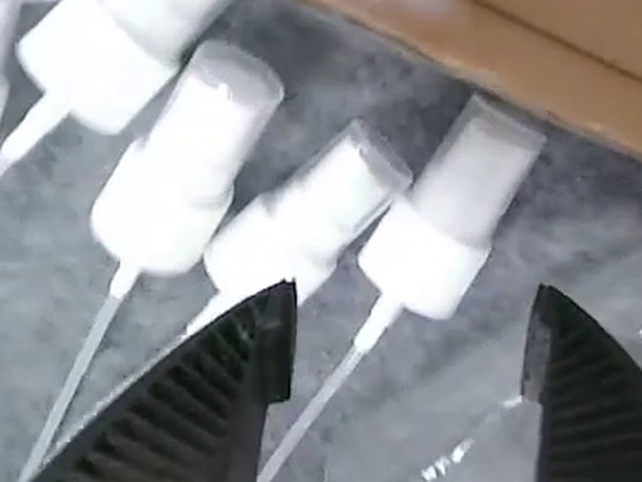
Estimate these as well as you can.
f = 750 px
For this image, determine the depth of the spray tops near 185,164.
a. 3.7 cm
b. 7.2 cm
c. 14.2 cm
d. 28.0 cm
c. 14.2 cm

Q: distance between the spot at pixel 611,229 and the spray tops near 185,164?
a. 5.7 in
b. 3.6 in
b. 3.6 in

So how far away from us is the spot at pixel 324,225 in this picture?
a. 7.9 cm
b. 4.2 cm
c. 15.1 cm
c. 15.1 cm

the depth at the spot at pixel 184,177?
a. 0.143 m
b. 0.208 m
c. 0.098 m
a. 0.143 m

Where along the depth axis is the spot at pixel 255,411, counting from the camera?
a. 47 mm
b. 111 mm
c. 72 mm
b. 111 mm

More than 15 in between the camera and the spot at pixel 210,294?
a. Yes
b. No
b. No

